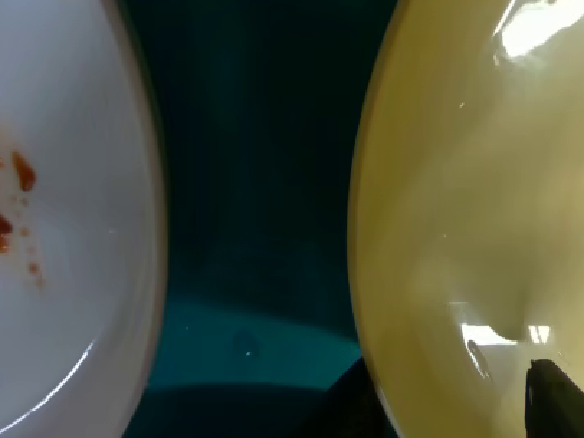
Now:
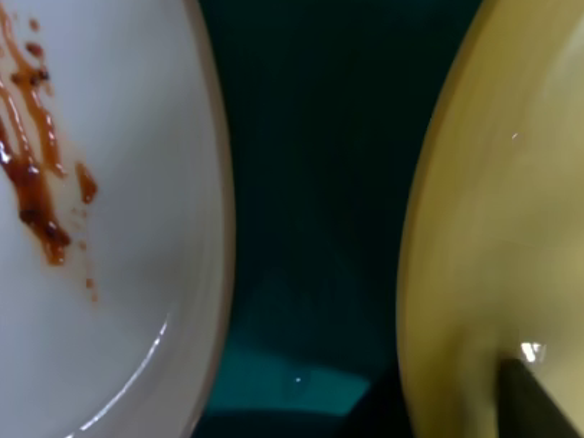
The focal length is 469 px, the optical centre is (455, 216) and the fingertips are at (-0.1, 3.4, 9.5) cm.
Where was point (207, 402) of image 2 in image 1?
[150, 379]
